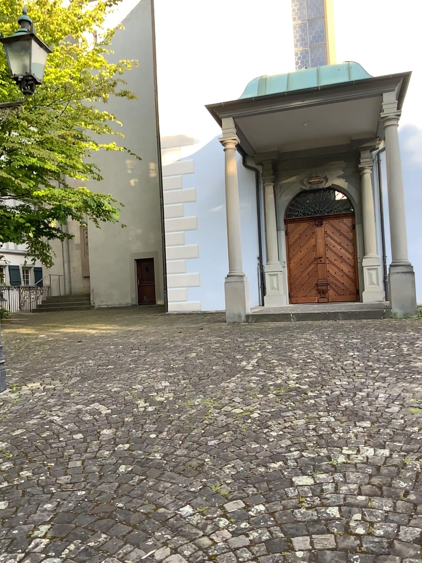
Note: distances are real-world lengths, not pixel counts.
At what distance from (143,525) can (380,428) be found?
66.0 inches

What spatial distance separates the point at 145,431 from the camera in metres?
3.39

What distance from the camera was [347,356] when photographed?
4961mm

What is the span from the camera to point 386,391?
3.76 meters

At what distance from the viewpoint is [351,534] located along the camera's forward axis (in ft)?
6.54

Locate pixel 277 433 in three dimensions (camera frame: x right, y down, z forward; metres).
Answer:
(0.45, 1.06, 3.14)

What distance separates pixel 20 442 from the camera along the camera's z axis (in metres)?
3.32

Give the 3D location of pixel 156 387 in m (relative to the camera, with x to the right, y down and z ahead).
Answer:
(-0.53, 1.09, 4.55)

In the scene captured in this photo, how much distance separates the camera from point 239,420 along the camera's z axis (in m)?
3.47

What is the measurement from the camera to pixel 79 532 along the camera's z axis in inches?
85.3

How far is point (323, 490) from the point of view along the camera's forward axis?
2.35 m

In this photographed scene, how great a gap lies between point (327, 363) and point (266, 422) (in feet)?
5.38

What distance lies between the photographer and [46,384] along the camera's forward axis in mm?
4988

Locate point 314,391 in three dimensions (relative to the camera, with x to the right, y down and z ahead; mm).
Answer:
(882, 982, 3959)

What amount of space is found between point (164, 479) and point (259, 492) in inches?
22.0
